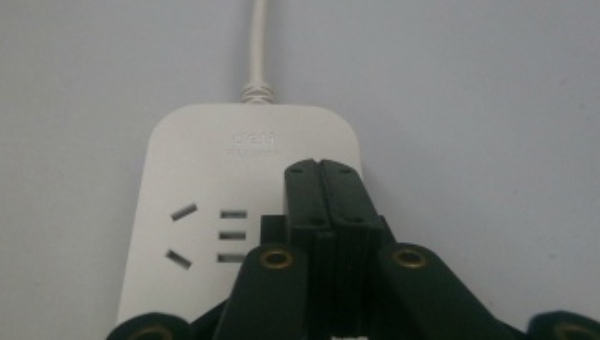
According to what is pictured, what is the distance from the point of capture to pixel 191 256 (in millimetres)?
107

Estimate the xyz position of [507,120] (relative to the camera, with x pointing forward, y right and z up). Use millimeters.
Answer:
(181, 90, 22)

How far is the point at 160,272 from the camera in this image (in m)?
0.104

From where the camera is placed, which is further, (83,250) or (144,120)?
(144,120)

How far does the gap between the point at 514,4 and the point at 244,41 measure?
0.145 m

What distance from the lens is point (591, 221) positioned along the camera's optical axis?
161mm

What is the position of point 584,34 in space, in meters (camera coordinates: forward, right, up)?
(0.212, 0.144, 0.069)

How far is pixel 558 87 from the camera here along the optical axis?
0.193 meters

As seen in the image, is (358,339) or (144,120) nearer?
(358,339)

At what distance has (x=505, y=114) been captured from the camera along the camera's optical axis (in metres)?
0.182

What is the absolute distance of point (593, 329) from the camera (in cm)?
5.8

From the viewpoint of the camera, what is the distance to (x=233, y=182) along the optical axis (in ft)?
0.389

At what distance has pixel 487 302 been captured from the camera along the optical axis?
142 millimetres

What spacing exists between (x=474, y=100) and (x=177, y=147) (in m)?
0.134

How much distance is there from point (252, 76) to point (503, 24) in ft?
0.459

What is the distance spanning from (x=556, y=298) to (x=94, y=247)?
0.537ft

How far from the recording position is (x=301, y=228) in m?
0.074

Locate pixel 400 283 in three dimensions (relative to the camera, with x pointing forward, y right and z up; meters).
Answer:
(0.064, 0.016, -0.018)

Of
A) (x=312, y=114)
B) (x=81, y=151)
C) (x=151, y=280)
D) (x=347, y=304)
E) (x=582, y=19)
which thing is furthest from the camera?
(x=582, y=19)

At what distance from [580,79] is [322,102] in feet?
0.411

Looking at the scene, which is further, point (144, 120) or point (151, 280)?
point (144, 120)

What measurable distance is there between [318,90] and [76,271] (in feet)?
0.392

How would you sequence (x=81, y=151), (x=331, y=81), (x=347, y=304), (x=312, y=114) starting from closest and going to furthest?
1. (x=347, y=304)
2. (x=312, y=114)
3. (x=81, y=151)
4. (x=331, y=81)
